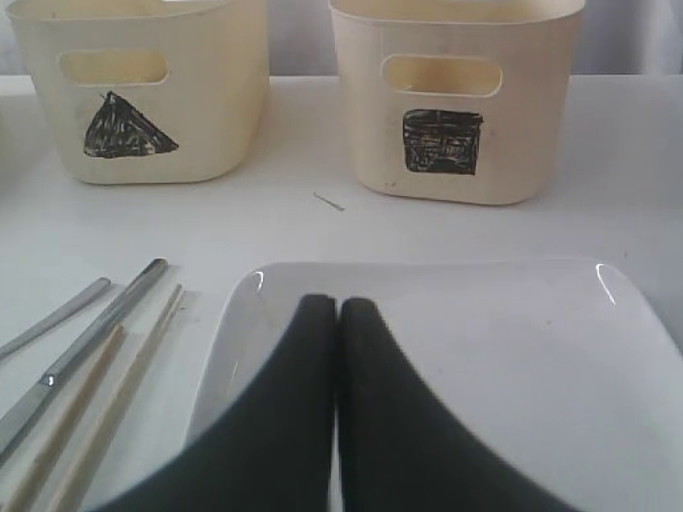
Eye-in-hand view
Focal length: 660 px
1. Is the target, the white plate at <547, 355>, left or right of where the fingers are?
Right
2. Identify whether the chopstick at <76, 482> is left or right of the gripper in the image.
Left
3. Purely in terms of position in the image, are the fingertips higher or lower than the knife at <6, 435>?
Higher
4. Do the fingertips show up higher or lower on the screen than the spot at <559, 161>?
Lower
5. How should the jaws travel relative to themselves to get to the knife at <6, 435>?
0.169m left, then 0.179m down, then 0.173m forward
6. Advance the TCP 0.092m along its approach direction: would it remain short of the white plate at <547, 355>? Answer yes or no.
Yes
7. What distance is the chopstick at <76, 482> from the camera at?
Around 0.317m
